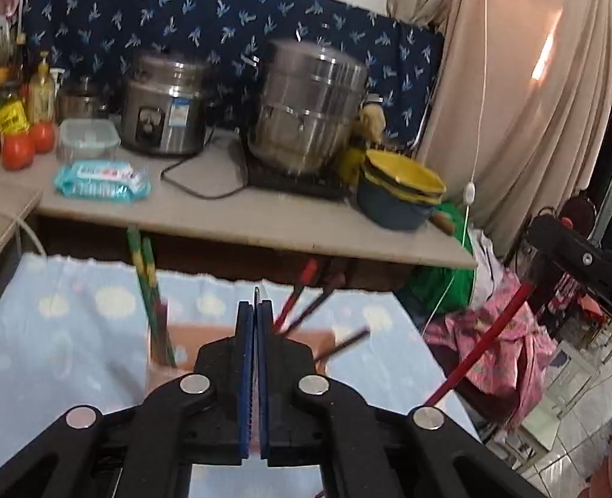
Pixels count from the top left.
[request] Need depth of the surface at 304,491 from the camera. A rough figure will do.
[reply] 349 mm
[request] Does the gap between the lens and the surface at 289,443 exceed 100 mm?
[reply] No
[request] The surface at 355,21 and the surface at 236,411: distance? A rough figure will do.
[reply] 1251 mm
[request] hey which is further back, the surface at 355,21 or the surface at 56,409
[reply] The surface at 355,21
